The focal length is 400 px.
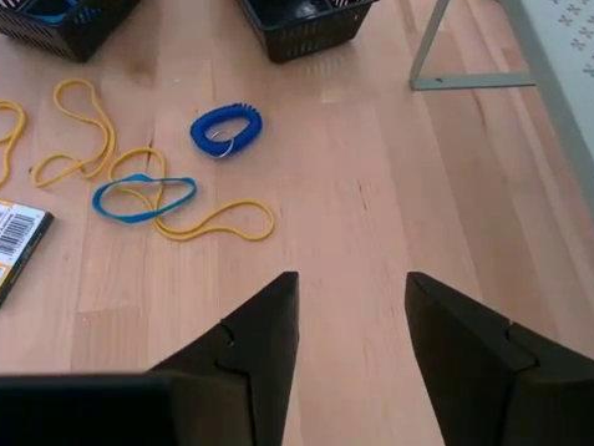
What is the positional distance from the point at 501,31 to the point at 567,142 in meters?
0.297

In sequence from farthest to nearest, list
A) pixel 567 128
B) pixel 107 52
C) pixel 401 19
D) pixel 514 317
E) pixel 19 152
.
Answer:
pixel 401 19, pixel 107 52, pixel 19 152, pixel 514 317, pixel 567 128

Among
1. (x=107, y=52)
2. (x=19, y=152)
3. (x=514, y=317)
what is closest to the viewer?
(x=514, y=317)

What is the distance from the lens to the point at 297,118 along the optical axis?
34.7cm

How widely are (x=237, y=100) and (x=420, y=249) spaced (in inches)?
7.84

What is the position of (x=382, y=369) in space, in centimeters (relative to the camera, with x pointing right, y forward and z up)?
(5.7, 26.6, -9.7)

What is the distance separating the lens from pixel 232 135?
0.338m

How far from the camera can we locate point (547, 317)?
283 mm

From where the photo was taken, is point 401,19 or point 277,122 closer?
point 277,122

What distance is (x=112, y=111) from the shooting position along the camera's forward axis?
344 mm

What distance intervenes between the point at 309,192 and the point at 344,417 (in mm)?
162

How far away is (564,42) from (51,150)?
0.351m

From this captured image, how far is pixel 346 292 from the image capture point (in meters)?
0.287

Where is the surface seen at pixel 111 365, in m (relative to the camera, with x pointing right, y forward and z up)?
(-0.118, 0.264, -0.091)

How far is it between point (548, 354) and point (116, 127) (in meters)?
0.348

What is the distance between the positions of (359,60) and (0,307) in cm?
34.4

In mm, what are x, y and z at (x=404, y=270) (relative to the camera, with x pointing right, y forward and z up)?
(79, 294, -35)

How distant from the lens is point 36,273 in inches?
11.28

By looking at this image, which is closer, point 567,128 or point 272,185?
point 567,128

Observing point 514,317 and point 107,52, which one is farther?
point 107,52

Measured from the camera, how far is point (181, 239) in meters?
0.299

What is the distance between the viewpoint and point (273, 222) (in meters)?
0.306

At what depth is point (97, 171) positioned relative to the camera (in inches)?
12.53
